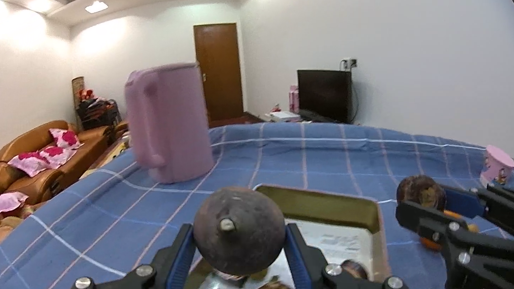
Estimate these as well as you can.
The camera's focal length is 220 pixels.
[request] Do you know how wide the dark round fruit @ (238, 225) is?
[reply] A gripper closing on the dark round fruit @ (238, 225) needs an opening of about 4.6 centimetres.
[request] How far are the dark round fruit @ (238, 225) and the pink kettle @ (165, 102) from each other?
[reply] A straight line from the dark round fruit @ (238, 225) to the pink kettle @ (165, 102) would be 29.7 centimetres long.
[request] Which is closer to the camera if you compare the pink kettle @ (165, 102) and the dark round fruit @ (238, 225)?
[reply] Between the pink kettle @ (165, 102) and the dark round fruit @ (238, 225), the one that comes first in depth is the dark round fruit.
